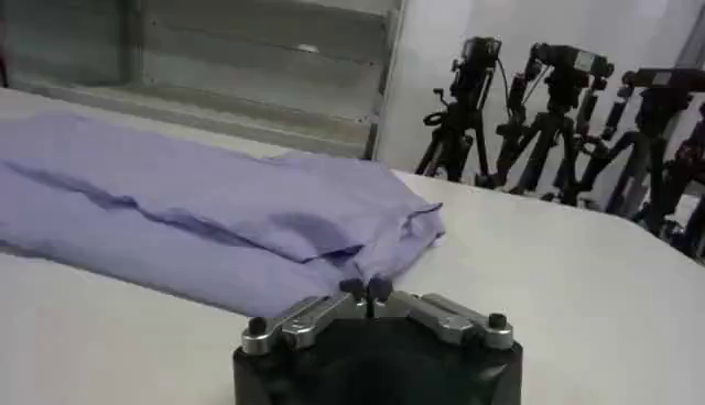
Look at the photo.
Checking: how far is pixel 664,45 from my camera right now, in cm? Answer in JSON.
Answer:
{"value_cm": 134.1}
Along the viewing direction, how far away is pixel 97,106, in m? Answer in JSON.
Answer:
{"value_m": 1.014}
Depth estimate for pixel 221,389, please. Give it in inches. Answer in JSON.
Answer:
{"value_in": 6.8}
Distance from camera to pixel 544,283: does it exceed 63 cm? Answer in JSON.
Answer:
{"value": false}
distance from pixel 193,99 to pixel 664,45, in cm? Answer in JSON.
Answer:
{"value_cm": 171.0}
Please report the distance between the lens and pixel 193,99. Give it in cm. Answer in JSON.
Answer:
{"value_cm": 120.6}
